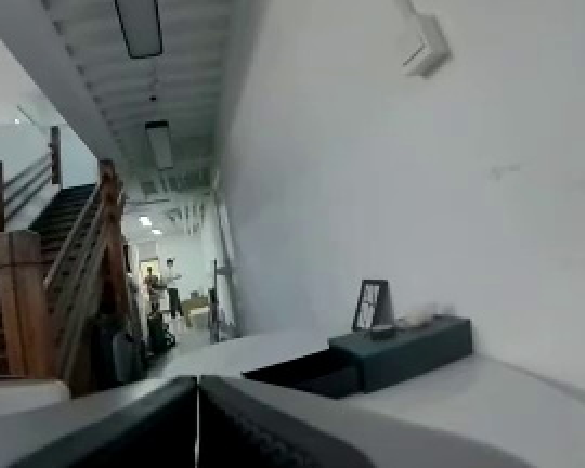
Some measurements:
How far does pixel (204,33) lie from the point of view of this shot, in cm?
194.5
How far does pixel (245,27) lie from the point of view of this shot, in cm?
160.9
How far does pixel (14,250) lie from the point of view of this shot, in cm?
102.1
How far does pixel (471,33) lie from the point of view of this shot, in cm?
49.1
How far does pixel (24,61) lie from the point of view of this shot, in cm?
133.7
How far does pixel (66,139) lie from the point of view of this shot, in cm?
375.6
